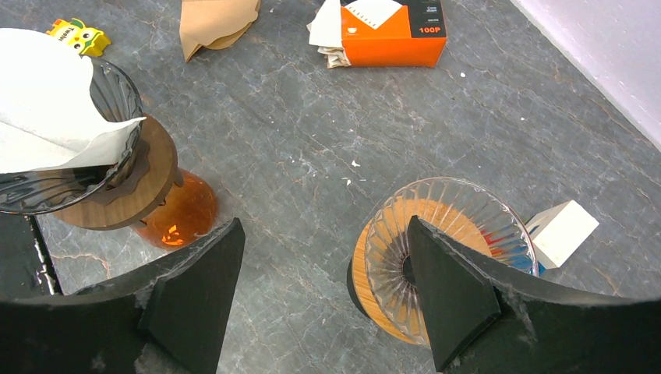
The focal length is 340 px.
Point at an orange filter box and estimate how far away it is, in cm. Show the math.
Pixel: (393, 30)
Edges: (341, 33), (446, 33)
Size in the image = 446 − 341 = 105 px
Actual size ≈ 12.8 cm
Depth = focal length × actual size / size in the image = 340 × 12.8 / 105 = 41.4 cm
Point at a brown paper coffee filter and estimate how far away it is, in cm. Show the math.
Pixel: (217, 19)
Edges: (180, 30), (245, 30)
Size in the image = 245 − 180 = 65 px
Actual size ≈ 9.1 cm
Depth = focal length × actual size / size in the image = 340 × 9.1 / 65 = 47.6 cm
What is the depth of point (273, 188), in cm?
40.2
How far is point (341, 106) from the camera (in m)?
0.440
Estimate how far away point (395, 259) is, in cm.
21.8
